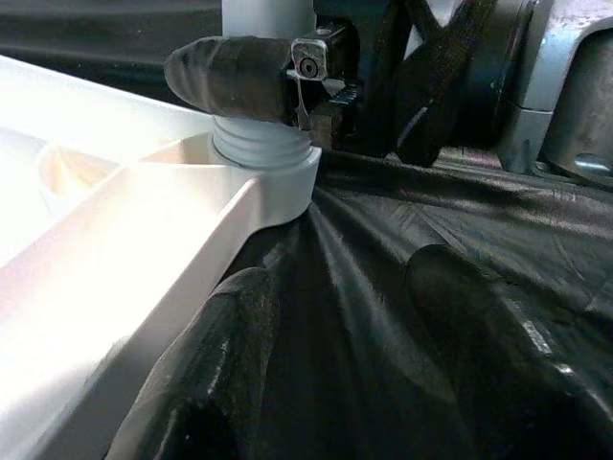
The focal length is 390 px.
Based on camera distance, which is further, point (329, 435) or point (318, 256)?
point (318, 256)

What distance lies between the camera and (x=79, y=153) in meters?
0.166

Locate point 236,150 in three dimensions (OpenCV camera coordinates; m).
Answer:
(-0.030, -0.032, 0.160)

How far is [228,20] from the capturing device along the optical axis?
13.2 cm

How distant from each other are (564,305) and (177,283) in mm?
162

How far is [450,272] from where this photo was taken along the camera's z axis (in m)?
0.083

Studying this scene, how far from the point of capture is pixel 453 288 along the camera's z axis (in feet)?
0.261

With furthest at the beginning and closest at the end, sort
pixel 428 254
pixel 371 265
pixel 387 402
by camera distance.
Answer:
1. pixel 371 265
2. pixel 387 402
3. pixel 428 254

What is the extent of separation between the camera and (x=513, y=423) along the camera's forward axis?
6.0cm

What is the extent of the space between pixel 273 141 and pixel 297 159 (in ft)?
0.051

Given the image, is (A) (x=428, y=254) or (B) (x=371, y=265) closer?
(A) (x=428, y=254)

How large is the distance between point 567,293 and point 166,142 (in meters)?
0.196

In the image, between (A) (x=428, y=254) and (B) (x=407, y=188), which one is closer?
(A) (x=428, y=254)

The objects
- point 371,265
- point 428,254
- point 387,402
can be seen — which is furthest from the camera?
point 371,265

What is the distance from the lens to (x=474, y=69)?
9.2 cm

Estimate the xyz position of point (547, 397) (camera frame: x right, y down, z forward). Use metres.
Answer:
(0.034, 0.024, 0.056)

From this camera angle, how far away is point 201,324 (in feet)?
0.225

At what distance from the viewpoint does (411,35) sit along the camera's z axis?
101mm

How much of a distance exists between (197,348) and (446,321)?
5.0cm

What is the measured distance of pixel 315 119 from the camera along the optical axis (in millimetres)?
110

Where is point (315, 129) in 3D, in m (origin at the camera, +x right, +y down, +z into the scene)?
(0.002, -0.028, 0.112)

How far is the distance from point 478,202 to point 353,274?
0.293 ft
